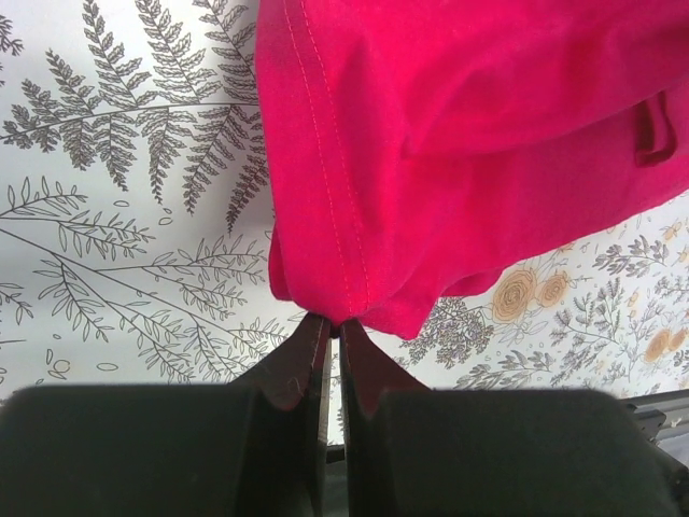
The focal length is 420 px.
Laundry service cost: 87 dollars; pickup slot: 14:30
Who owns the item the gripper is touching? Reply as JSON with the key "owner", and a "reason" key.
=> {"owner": null, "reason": "The photo doesn't show who owns it, so I can't tell."}
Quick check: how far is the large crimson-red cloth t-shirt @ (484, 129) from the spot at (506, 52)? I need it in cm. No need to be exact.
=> 3 centimetres
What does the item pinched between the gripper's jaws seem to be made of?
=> It seems to be made of soft woven or knitted fabric.
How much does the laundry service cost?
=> The laundry service costs 87 dollars.
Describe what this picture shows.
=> A dark gripper holds the edge of a bright pinkish-red piece of fabric above a white surface printed with ferns, leafy sprigs and flowers.
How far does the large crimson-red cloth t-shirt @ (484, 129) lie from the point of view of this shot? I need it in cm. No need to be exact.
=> 19 centimetres
